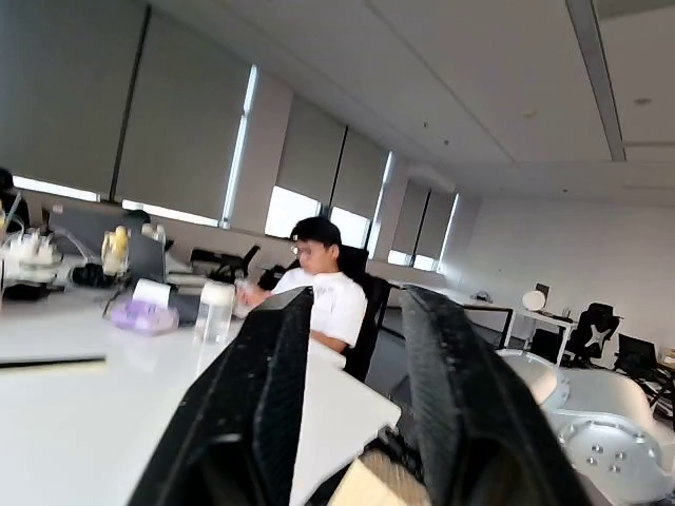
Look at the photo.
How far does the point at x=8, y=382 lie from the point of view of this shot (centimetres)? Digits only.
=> 49.6
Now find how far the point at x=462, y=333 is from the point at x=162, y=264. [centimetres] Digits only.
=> 96.6
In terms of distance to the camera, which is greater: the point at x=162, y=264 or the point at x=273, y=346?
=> point at x=162, y=264
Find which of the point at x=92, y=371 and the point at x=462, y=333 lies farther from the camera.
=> point at x=92, y=371
